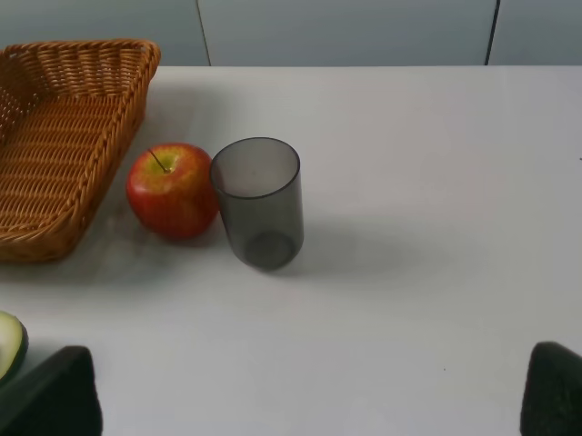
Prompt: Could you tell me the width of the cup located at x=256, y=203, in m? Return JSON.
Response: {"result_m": 0.062}

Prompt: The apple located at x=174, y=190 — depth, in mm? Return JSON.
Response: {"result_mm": 441}

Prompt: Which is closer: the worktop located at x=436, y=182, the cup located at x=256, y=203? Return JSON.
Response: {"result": "cup"}

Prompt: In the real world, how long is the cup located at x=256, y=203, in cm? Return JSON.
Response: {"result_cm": 10.9}

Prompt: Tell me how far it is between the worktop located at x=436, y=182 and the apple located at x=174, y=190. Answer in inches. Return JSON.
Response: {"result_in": 9.5}

